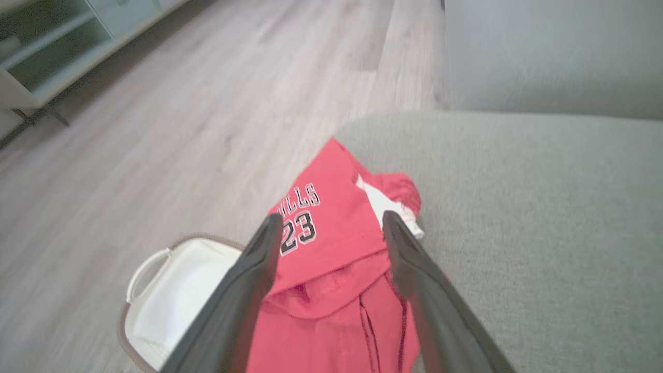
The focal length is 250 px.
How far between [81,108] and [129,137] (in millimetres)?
589

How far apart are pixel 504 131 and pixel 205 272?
1.911 ft

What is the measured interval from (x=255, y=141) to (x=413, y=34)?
3.061ft

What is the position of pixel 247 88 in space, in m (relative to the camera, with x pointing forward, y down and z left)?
(1.139, -0.495, 0.380)

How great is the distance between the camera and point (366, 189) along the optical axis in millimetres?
209

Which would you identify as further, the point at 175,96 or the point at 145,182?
the point at 175,96

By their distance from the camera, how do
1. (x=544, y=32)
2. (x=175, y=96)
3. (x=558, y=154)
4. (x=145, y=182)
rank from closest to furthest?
(x=558, y=154) < (x=544, y=32) < (x=145, y=182) < (x=175, y=96)

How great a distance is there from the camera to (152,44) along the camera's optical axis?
1680 mm

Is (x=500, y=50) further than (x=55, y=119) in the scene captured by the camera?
No

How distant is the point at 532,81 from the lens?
0.394 m

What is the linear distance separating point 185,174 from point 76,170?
54.8 cm

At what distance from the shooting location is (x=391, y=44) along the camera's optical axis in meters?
1.170

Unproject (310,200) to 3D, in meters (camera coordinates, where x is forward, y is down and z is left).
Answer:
(0.224, 0.002, 0.019)

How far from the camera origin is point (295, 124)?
3.066ft

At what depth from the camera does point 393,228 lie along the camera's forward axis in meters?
0.095

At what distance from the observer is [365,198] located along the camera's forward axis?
19.5 cm

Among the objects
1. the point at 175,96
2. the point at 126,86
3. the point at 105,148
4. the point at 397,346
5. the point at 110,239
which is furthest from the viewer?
the point at 126,86

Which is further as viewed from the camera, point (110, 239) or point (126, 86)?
point (126, 86)

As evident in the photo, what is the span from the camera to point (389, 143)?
0.300 m

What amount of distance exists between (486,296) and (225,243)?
0.459 metres

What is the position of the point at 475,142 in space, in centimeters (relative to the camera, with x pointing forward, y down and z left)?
(27.5, -6.0, -15.8)

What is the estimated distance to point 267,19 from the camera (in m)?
1.612

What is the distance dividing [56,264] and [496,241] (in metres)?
1.131
